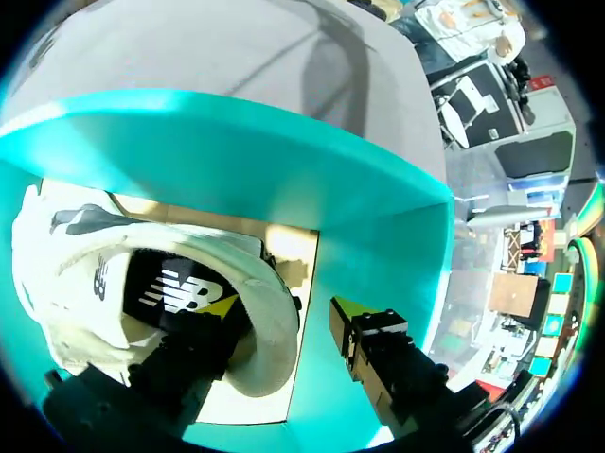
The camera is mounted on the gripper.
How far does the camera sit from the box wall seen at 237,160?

About 6.4 cm.

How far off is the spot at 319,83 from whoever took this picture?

21.3 cm, roughly.

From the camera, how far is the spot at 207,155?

Around 6.1 cm.

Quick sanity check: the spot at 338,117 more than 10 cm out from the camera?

yes

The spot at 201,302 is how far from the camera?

Roughly 11.3 cm.

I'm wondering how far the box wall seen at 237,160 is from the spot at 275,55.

That's roughly 24.0 cm.

